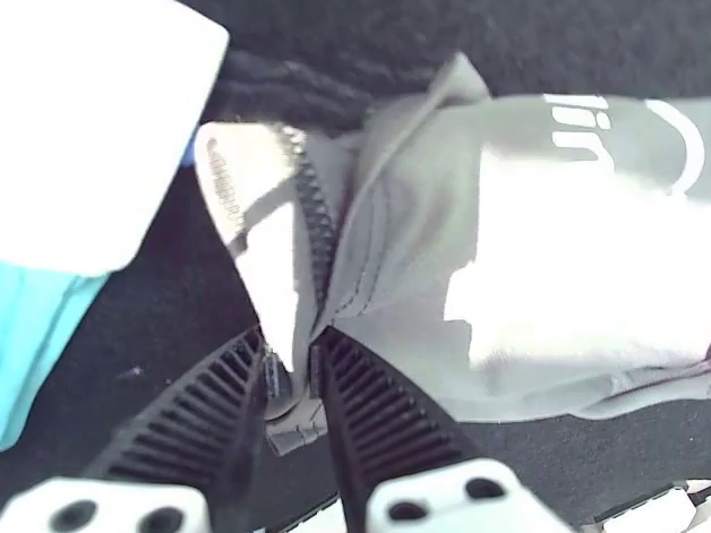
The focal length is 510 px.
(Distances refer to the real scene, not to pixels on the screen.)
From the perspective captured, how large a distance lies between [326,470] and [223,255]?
13.3 cm

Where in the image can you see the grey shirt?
[444,257]

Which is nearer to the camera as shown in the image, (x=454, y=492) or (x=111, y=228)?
(x=454, y=492)

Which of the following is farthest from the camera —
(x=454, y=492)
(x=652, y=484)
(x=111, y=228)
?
(x=652, y=484)

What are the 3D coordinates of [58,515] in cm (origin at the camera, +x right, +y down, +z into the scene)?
(-4.1, 3.4, 7.0)

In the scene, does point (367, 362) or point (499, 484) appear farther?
point (367, 362)

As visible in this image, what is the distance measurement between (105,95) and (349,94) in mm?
56

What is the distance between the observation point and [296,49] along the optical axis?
0.12m

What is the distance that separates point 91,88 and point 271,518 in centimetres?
23.7

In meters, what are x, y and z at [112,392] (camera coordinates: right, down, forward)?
(-0.093, 0.048, 0.197)

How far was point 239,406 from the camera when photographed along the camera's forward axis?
0.10m

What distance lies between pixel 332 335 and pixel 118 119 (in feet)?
0.22

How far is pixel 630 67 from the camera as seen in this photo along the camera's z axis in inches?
5.15

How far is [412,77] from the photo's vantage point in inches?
4.99

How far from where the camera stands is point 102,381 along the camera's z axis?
0.19 m

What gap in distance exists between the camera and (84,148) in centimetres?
10.3

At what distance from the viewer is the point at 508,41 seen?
0.12 m

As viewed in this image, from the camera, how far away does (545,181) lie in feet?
0.45
